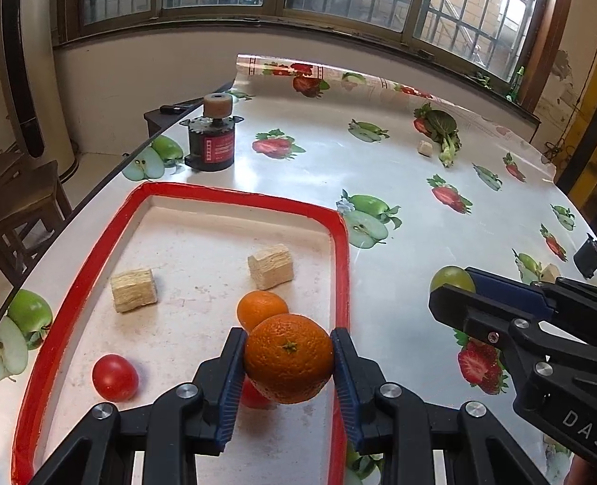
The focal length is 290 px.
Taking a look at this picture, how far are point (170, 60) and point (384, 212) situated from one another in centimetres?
142.4

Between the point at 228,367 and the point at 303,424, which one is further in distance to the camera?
the point at 303,424

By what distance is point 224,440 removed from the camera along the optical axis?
65 mm

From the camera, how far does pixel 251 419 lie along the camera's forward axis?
160 millimetres

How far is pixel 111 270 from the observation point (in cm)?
21.4

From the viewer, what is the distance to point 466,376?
202mm

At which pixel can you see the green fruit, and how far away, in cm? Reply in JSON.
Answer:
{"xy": [451, 278], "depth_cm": 13.0}

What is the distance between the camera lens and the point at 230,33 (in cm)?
105.4

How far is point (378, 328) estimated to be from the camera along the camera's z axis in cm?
22.6

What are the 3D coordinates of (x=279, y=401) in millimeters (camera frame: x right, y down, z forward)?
(-7, 63, 103)

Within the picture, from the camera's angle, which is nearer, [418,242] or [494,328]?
[494,328]

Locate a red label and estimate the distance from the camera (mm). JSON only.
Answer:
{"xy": [212, 141], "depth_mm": 307}

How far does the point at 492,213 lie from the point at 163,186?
0.465 meters

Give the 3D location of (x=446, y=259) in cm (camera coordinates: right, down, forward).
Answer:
(16.6, 1.7, 29.6)

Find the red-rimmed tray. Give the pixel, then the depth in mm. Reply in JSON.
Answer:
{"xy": [340, 254], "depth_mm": 247}

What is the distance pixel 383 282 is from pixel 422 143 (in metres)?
0.330

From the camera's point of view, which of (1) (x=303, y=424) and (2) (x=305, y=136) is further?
(2) (x=305, y=136)

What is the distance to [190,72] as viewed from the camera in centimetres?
120.7

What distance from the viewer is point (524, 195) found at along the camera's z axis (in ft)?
1.592

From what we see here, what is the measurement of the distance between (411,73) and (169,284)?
132.1 centimetres

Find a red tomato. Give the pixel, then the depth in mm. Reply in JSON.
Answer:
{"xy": [115, 377], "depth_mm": 137}
